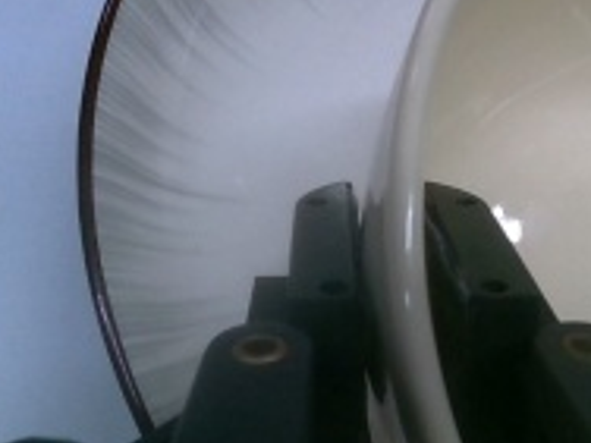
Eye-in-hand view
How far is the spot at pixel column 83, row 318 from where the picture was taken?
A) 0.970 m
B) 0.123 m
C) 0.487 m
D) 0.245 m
B
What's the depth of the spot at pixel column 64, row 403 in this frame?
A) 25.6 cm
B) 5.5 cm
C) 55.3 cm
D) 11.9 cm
D
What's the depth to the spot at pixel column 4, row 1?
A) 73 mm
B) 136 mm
B
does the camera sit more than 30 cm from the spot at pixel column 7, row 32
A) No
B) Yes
A
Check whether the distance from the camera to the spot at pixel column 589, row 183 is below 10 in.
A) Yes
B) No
A
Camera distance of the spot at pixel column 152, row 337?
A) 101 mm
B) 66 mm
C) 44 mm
A
